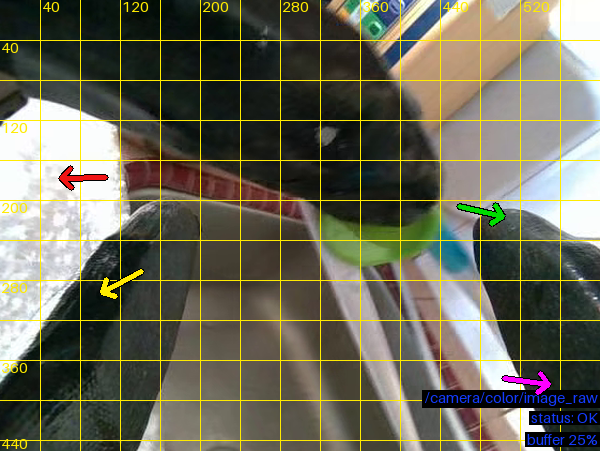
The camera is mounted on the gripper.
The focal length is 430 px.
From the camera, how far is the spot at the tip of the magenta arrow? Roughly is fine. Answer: ~73 mm
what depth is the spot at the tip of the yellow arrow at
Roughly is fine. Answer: ~63 mm
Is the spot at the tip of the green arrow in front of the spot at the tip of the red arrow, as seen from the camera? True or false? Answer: True
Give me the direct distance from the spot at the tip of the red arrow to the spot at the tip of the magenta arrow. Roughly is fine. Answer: ~192 mm
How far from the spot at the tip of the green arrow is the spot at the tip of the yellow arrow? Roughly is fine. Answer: ~81 mm
